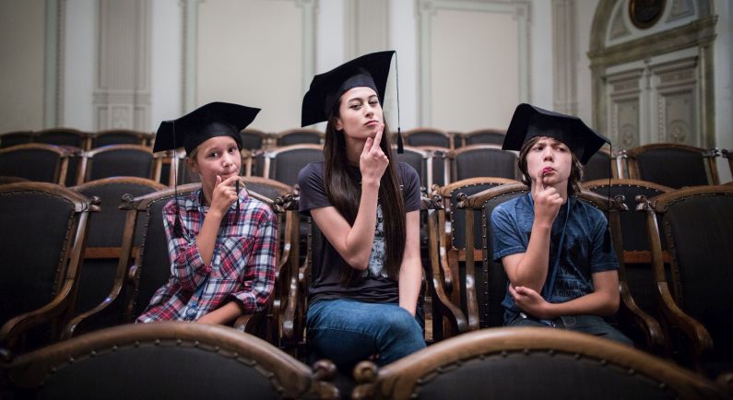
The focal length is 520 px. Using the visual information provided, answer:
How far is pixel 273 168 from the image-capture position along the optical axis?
11.5ft

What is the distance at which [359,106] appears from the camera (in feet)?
5.15

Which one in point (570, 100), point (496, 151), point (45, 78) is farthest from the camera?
point (570, 100)

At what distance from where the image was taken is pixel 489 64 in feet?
24.2

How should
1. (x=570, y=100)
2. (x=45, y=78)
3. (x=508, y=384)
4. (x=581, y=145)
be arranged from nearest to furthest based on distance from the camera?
1. (x=508, y=384)
2. (x=581, y=145)
3. (x=45, y=78)
4. (x=570, y=100)

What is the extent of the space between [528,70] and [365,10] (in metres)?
2.51

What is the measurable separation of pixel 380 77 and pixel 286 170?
6.22ft

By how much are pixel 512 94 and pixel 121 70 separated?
17.4 ft

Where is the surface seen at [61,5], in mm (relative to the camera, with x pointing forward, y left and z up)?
(6438, 3810, 2434)

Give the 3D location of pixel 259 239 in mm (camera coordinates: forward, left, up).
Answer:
(1661, 345, -126)

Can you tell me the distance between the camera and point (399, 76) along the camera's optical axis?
709cm

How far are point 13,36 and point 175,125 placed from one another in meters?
6.32

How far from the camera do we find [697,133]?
5926mm

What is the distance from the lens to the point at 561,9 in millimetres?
7598

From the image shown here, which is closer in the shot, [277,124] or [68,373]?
[68,373]

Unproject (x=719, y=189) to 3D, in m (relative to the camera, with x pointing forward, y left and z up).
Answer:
(1.77, -1.21, 0.04)

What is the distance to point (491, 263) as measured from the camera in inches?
71.0

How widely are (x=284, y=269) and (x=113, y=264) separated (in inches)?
43.2

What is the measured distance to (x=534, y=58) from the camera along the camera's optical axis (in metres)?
7.53

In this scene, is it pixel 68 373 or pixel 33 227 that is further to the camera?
pixel 33 227

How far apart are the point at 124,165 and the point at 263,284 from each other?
2.67m

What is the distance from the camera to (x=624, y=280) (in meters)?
1.70

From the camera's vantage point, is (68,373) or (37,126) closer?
(68,373)
